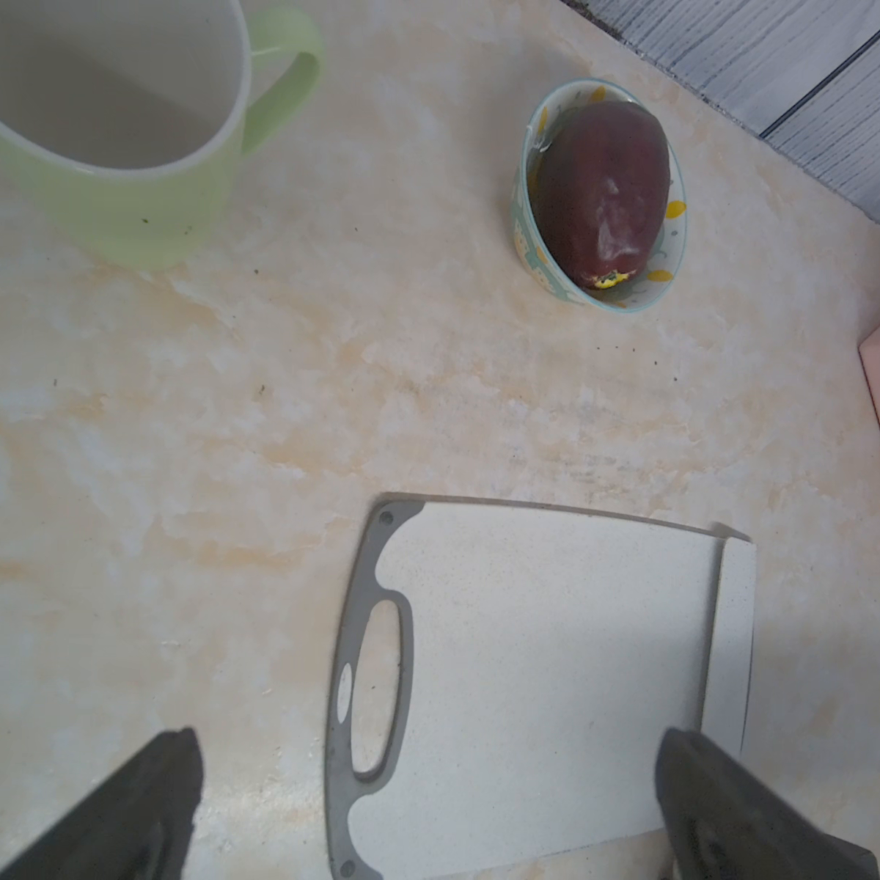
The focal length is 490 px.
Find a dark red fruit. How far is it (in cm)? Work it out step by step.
Position in the image: (605, 166)
Endpoints: (537, 170), (664, 217)
Span in pixels = sqrt((664 - 537)^2 + (217 - 170)^2) = 135 px
Physical span: about 7.2 cm
Distance = focal length * physical span / span in pixels = 490 * 7.2 / 135 = 26.1 cm
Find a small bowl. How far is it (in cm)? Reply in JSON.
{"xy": [639, 291], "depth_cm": 29.4}
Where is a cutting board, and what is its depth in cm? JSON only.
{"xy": [576, 625], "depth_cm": 33.0}
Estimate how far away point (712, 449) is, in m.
0.388
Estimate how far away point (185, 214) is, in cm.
17.0
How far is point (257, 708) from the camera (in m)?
0.247
